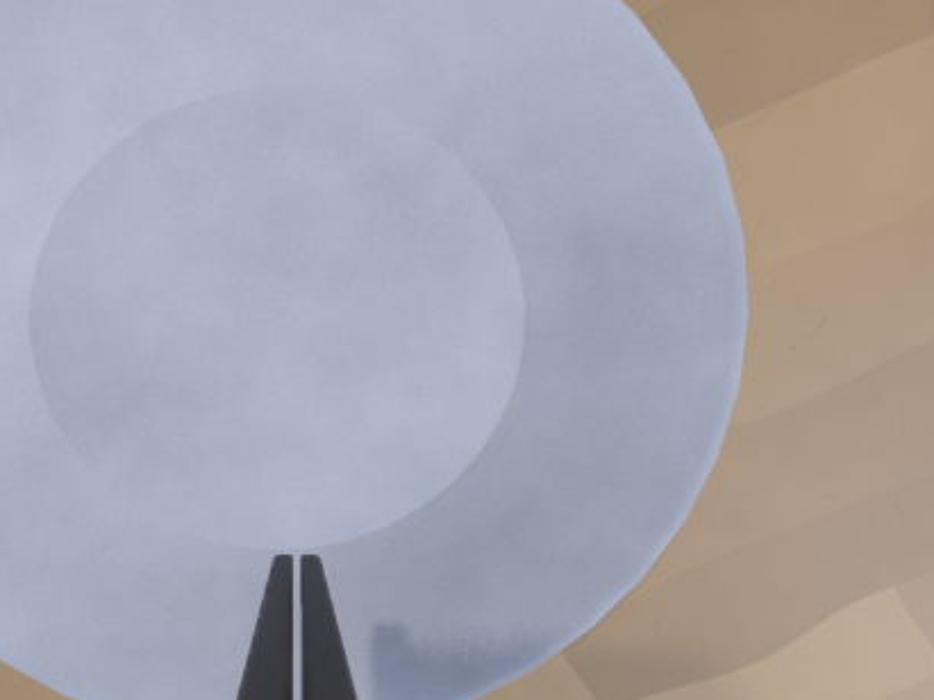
In the end effector's own frame, reaching the spot at (730, 69) takes a move of 91 millimeters right, 41 millimeters up and 125 millimeters forward.
In the end effector's own frame, reaching the spot at (564, 92) takes a move of 53 millimeters right, 39 millimeters up and 108 millimeters forward.
Among the spot at (794, 264) and the plate at (273, 332), the end effector's fingertips are closer to the plate at (273, 332).
